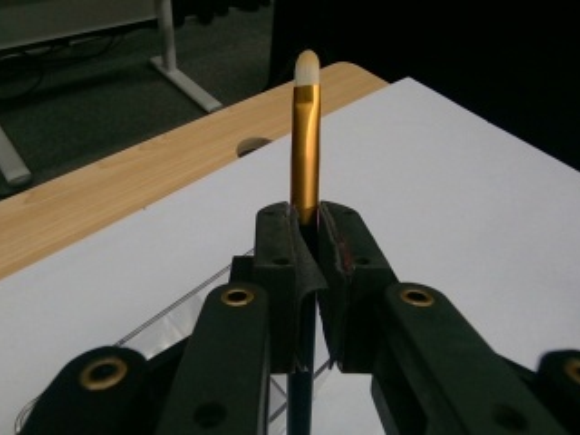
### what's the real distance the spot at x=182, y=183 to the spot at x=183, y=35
About 188.3 cm, straight-line.

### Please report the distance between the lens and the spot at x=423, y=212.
36.7 cm.

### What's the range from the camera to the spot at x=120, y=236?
The depth is 30.4 cm.

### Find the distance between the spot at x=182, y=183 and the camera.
I'd say 37.9 cm.

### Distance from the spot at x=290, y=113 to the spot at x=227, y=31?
Around 182.3 cm, point to point.

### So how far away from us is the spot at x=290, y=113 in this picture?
I'd say 47.8 cm.

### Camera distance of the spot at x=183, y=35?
It's 197.5 cm away.

